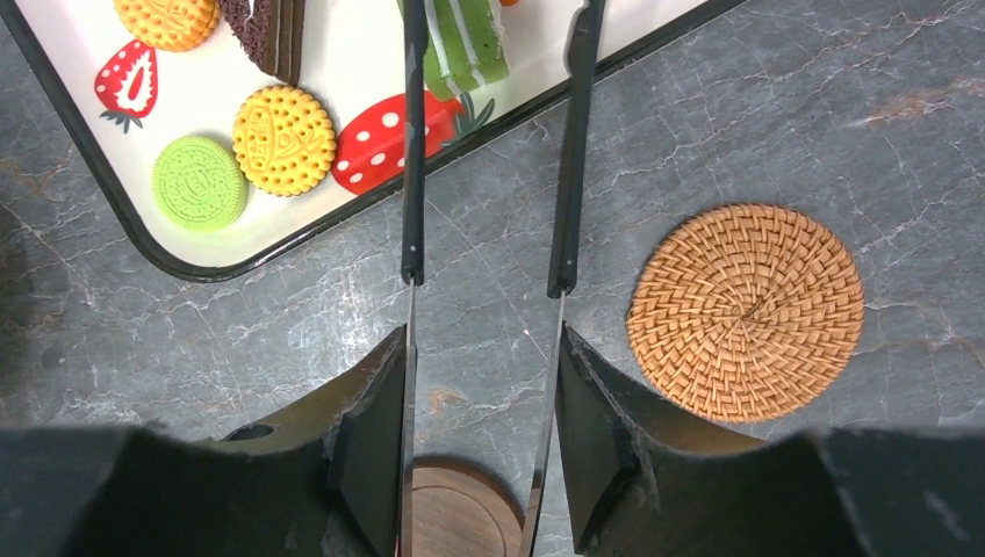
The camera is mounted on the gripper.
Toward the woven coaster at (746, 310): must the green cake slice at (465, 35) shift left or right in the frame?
right
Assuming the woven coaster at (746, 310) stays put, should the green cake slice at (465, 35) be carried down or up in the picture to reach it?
down
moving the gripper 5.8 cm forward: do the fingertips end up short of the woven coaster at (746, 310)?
No
